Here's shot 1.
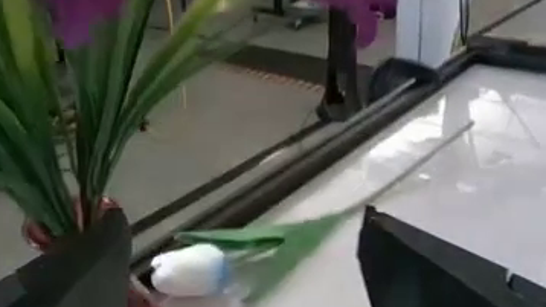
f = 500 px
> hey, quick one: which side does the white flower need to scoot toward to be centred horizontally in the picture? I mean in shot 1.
Right.
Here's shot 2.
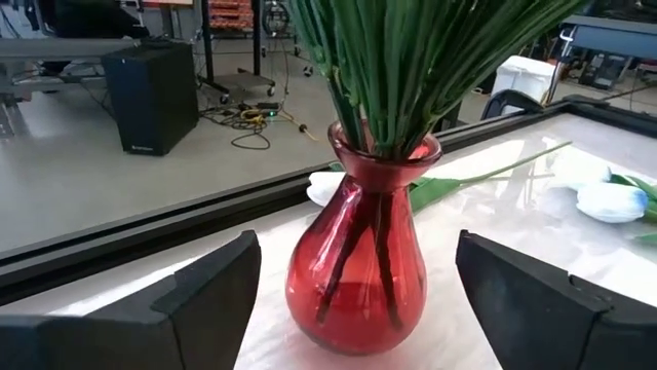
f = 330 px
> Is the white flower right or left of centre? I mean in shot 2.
Right.
